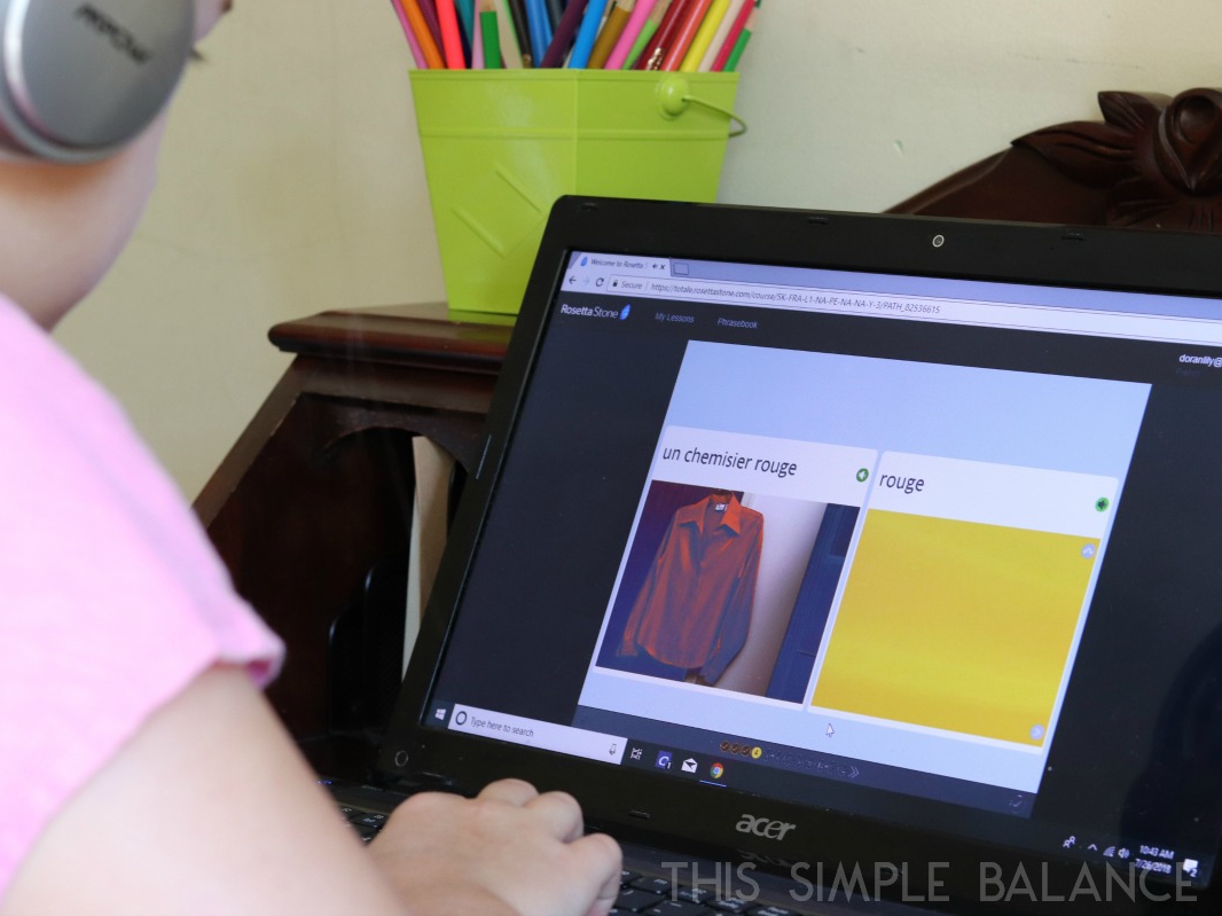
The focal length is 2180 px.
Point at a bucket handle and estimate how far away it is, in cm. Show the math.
Position in the image: (684, 96)
Edge pixels: (658, 88), (747, 128)
Span in the image = √((747 − 658)² + (128 − 88)²) = 98 px
Physical span ≈ 4.0 cm
Distance from the camera = focal length × physical span / span in the image = 2180 × 4.0 / 98 = 89.0 cm
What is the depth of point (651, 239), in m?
0.812
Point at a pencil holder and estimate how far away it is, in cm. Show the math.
Position in the image: (554, 159)
Edge pixels: (432, 206), (735, 86)
Span in the image = √((735 − 432)² + (206 − 86)²) = 326 px
Physical span ≈ 13.8 cm
Distance from the camera = focal length × physical span / span in the image = 2180 × 13.8 / 326 = 92.3 cm
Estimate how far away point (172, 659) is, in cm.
53.3
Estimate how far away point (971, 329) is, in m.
0.755
